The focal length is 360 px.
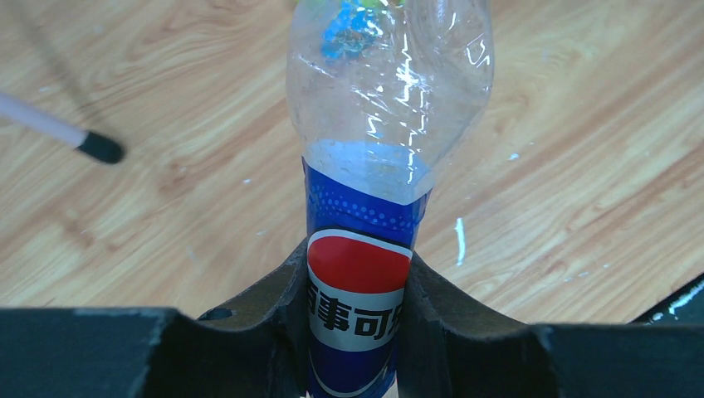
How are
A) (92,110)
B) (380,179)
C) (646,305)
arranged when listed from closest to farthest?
(380,179) → (646,305) → (92,110)

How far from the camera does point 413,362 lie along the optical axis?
9.3 cm

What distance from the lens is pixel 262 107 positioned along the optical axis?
0.882ft

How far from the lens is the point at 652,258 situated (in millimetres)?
243

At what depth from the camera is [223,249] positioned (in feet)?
0.866

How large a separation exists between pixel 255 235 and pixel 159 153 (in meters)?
0.098

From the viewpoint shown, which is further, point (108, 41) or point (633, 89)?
point (108, 41)

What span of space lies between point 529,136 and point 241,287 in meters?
0.234

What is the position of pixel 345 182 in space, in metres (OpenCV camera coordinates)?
(-0.004, -0.006, 0.103)

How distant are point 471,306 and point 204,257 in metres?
0.230

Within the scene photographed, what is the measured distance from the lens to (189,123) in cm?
27.2

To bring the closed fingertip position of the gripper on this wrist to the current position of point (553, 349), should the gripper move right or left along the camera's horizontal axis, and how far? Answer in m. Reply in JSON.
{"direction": "right", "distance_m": 0.021}

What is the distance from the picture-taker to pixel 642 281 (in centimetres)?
24.3

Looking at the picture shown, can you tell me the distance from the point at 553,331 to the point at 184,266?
0.904ft

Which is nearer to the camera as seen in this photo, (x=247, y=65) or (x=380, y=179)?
(x=380, y=179)

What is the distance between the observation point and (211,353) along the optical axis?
43 millimetres

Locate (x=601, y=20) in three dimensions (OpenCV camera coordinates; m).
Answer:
(0.175, -0.131, 0.255)

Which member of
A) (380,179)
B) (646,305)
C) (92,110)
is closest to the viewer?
(380,179)

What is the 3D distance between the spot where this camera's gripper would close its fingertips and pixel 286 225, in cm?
12.4

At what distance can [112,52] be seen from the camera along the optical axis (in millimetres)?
280

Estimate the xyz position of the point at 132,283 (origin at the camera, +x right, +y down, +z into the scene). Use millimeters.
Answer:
(-170, 61, 267)

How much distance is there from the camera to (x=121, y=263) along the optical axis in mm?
269

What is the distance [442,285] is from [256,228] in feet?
0.636

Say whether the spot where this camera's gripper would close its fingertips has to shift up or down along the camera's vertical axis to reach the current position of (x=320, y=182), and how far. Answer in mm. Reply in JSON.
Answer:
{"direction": "up", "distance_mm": 23}

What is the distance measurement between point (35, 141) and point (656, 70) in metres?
0.468

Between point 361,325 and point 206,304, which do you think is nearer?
point 361,325

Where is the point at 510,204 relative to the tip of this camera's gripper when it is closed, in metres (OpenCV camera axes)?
(0.108, -0.016, 0.102)
